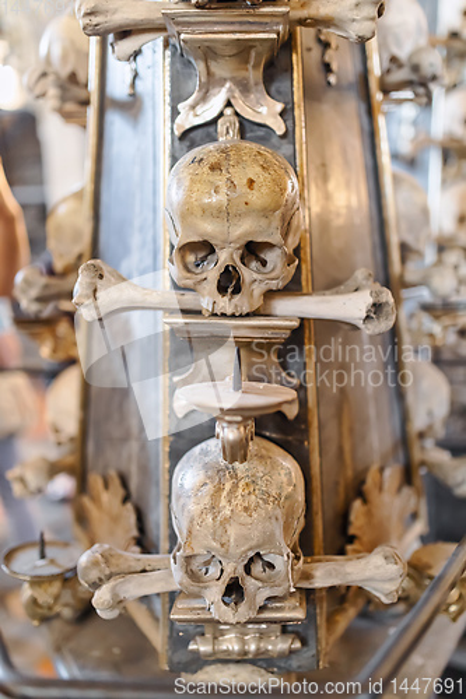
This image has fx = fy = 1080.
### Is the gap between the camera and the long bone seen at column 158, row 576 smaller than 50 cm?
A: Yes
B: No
B

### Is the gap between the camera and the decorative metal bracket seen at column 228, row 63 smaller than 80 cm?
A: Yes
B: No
B

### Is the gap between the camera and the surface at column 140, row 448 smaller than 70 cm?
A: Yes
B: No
B

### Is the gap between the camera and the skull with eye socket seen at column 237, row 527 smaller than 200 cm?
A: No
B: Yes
B

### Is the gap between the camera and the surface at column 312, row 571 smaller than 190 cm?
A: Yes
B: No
A

